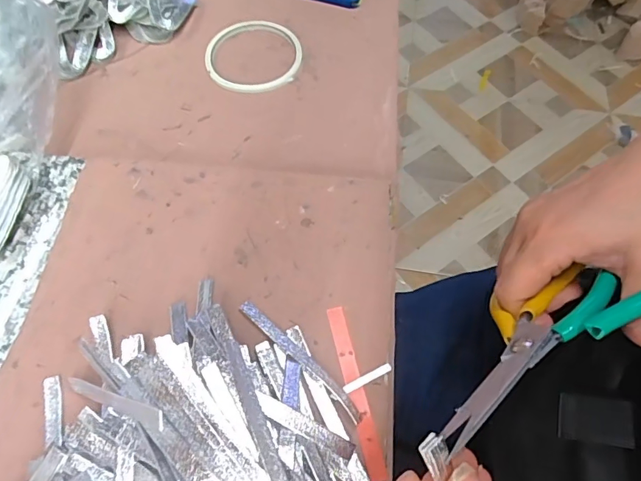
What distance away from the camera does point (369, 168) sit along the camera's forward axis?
14.18 inches

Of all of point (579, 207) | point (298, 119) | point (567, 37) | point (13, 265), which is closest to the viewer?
point (579, 207)

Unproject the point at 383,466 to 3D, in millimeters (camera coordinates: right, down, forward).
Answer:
(35, 124, 244)

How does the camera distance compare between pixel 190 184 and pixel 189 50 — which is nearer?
pixel 190 184

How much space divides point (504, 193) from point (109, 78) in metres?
1.048

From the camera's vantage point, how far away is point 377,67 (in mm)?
424

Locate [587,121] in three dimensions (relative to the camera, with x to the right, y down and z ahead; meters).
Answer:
(0.799, -0.356, 1.329)

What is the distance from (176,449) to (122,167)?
216 mm

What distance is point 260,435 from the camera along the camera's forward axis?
0.712ft

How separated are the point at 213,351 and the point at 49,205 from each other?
17.3cm

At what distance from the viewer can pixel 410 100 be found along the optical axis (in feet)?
4.385

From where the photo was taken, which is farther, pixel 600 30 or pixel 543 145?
pixel 600 30

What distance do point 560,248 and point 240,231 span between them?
20.0 cm

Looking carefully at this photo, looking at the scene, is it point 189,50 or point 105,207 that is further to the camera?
point 189,50

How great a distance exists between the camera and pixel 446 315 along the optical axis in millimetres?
433

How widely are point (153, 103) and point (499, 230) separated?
0.957 metres

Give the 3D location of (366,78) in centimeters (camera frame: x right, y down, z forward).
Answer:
(4.3, -15.1, 41.5)

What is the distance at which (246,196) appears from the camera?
1.055 feet

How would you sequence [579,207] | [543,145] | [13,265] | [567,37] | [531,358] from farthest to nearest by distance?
[567,37]
[543,145]
[13,265]
[579,207]
[531,358]

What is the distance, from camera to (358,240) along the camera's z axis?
31.0 cm

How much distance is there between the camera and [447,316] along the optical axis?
1.420ft

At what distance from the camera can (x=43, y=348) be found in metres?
0.273

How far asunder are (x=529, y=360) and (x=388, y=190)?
0.156 metres
